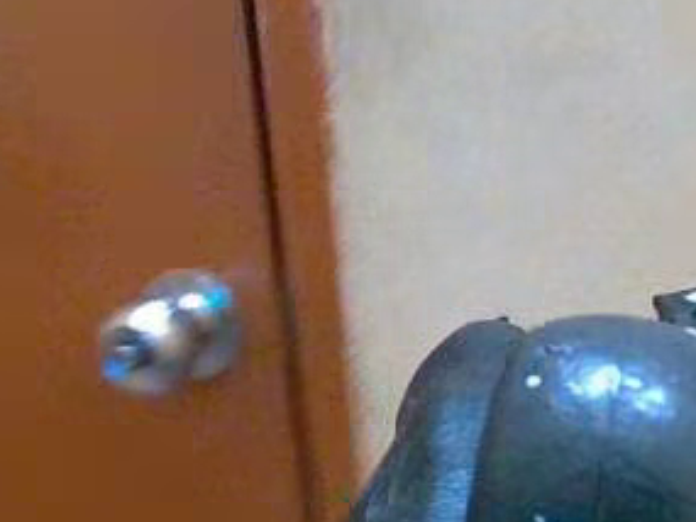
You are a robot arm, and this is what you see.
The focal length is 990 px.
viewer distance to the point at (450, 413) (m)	0.070
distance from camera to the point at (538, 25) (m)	0.466
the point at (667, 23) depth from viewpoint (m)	0.442
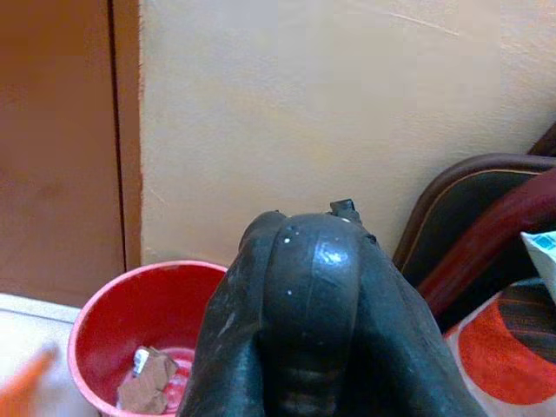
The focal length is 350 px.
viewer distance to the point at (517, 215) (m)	0.397
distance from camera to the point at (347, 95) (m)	0.460
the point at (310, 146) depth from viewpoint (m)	0.509
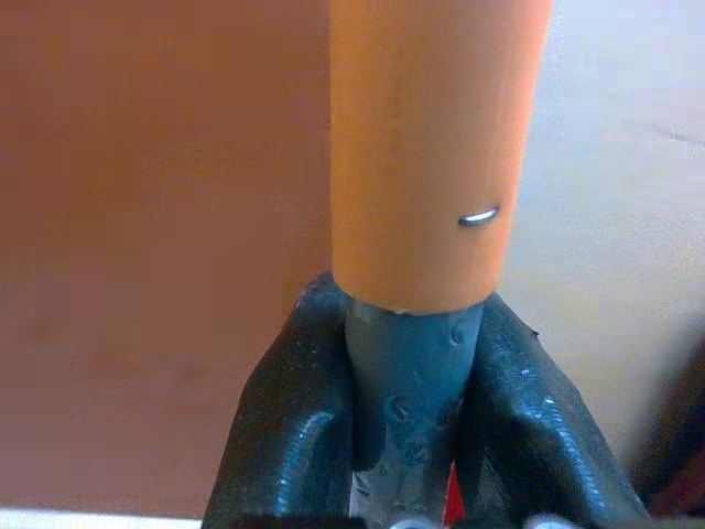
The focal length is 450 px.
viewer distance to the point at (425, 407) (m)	0.068
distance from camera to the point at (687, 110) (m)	0.531
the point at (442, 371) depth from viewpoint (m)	0.064
